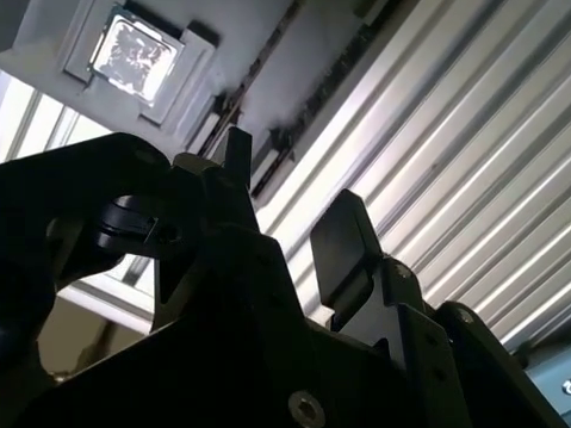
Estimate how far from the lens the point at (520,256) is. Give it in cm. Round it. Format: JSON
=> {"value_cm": 32}
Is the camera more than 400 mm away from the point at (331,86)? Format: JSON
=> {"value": false}
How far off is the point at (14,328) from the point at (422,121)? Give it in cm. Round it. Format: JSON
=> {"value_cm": 25}
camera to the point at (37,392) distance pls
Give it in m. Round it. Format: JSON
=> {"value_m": 0.06}
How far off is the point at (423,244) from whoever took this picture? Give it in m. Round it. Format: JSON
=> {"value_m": 0.31}
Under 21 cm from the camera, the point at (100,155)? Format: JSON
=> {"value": true}
